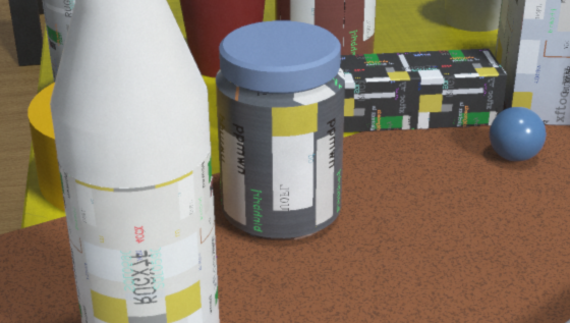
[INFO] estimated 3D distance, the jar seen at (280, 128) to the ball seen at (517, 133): 16.8 cm
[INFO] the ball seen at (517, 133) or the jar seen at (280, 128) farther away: the ball
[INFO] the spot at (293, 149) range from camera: 47.6 cm
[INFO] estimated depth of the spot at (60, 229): 52.1 cm
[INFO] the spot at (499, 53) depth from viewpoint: 68.3 cm
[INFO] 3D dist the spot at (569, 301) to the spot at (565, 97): 18.4 cm
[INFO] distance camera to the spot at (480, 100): 61.1 cm
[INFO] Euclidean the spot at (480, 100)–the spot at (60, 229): 27.8 cm
